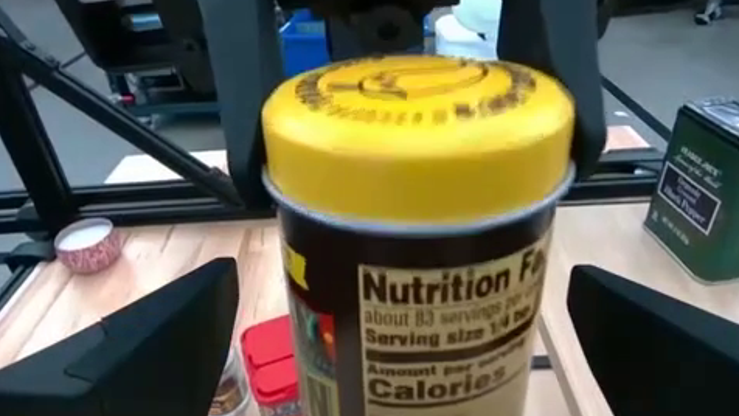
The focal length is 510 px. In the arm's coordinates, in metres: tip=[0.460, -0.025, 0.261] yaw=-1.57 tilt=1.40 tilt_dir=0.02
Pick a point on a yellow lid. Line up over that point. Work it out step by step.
Yellow lid: pixel (413, 138)
Going straight down, the gripper lands at: (408, 283)
Error right in the picture ~ 0.000 m
Error up in the picture ~ -0.028 m, after correcting for the viewing angle (in raw pixels, the point is above the landing spot)
Picture right, in the arm's axes = (cos(yaw), sin(yaw)) = (cos(-1.57), sin(-1.57)) = (0.001, -1.000)
Picture up, in the arm's axes = (-sin(yaw), cos(yaw)) = (1.000, 0.001)
Move = error right * picture right + error up * picture up = 0.000 * (0.001, -1.000) + (-0.028) * (1.000, 0.001) = (-0.028, 0.000) m
Target = tip + move = (0.460, -0.025) + (-0.028, 0.000) = (0.432, -0.025) m
Distance to move = sqrt((-0.028)**2 + 0.000**2) = 0.028 m
Lined up before the move (within 0.02 m)? 0.028 >= 0.02, so no
